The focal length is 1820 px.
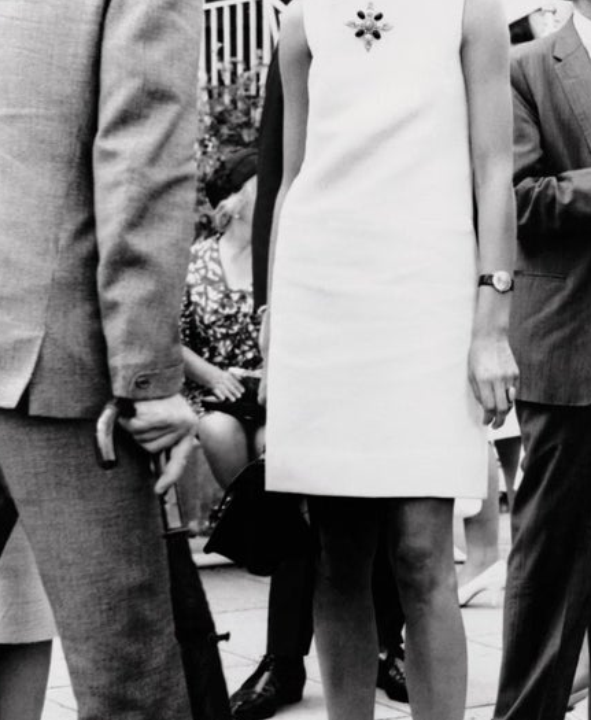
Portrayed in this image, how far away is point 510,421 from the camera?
6826 millimetres

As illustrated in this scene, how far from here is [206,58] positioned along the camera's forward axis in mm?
11291

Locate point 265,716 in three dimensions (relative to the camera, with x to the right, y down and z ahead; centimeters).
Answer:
(-8, 96, 491)

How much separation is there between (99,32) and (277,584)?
2.60 meters

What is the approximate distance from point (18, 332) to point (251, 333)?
4.15 m

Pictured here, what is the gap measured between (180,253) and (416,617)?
43.8 inches

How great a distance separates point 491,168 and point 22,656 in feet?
4.18

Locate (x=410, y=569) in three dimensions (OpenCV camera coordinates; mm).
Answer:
(220, 401, 3480)

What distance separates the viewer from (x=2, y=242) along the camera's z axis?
8.71 feet

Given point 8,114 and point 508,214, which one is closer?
point 8,114

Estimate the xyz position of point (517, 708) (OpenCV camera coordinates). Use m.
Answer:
(0.51, 0.80, 4.16)

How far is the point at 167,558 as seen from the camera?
2830 mm

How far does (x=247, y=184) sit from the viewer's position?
6.84 metres

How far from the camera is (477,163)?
3518 millimetres

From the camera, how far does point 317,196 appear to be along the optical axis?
355 cm

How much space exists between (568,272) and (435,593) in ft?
3.31

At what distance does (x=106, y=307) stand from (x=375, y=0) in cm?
121

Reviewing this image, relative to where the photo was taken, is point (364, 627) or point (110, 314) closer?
point (110, 314)

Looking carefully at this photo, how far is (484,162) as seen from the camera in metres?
3.51

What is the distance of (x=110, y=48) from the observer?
2606 millimetres

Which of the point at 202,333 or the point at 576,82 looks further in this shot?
the point at 202,333

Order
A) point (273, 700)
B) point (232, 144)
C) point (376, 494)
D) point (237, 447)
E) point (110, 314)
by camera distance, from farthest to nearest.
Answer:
1. point (232, 144)
2. point (237, 447)
3. point (273, 700)
4. point (376, 494)
5. point (110, 314)

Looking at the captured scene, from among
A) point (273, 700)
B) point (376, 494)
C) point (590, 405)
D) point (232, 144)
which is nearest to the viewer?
point (376, 494)
